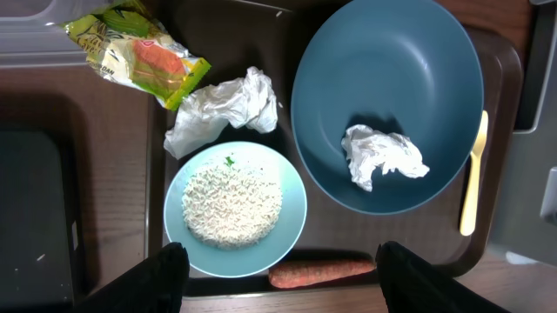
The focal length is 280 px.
Discarding the one that sits higher in the picture, which of the white tissue near <376, 149> or the carrot near <292, 274> is kept?
Options: the white tissue | the carrot
the carrot
Would sliding the white tissue near <376, 149> rightward in the image start closing the horizontal gap to the carrot near <292, 274>?
Options: no | yes
no
To get the small green-and-orange snack wrapper near <136, 56> sliding away from the carrot near <292, 274>, which side of it do I hit, right or left, camera view?
Options: right | left
right
Which side of the photo, top or bottom, should a crop start from so that the carrot near <292, 274> disappears before the white tissue near <376, 149>?
Options: top | bottom
bottom
If the image were spun a whole turn in its own plane, would the small green-and-orange snack wrapper near <136, 56> lie to the right or left of the white tissue near <376, 149>?
Options: left | right
left
